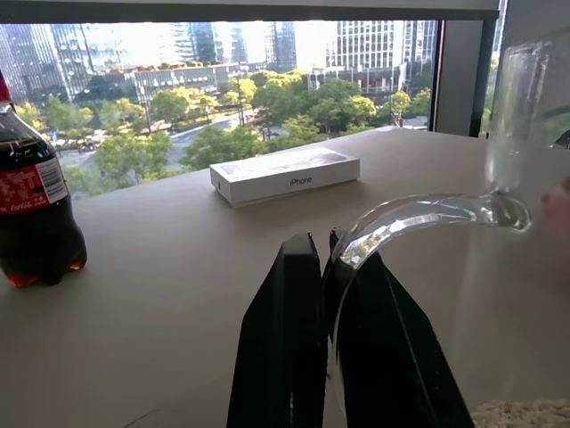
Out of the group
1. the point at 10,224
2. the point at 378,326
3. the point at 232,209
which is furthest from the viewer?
the point at 232,209

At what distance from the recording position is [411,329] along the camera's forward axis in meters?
0.065

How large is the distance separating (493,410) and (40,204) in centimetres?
28.9

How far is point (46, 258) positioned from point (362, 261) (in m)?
0.270

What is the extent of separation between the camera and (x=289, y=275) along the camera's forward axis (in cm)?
7.3

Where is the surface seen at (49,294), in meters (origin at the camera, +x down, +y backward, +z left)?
(0.060, -0.263, 0.185)

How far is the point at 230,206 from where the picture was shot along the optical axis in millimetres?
403

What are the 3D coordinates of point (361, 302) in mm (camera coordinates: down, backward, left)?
(17, -68, -13)

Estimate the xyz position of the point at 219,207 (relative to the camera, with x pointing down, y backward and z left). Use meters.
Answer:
(-0.009, -0.402, 0.083)

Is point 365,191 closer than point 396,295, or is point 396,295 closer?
point 396,295

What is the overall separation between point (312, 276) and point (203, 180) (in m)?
0.445

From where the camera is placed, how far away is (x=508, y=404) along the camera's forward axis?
14.3 cm

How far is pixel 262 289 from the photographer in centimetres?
7.5

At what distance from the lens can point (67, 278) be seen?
0.282 m

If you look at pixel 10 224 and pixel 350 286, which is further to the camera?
pixel 10 224

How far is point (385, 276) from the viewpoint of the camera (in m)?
0.073

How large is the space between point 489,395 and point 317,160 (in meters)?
0.345

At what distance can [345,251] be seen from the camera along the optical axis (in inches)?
3.19

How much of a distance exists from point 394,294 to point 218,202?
36.4cm

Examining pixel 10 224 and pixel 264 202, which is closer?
pixel 10 224

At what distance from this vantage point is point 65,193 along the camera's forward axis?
0.265 meters

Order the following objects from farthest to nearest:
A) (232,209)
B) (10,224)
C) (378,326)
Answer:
(232,209) > (10,224) > (378,326)

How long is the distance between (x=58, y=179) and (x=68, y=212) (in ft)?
0.088
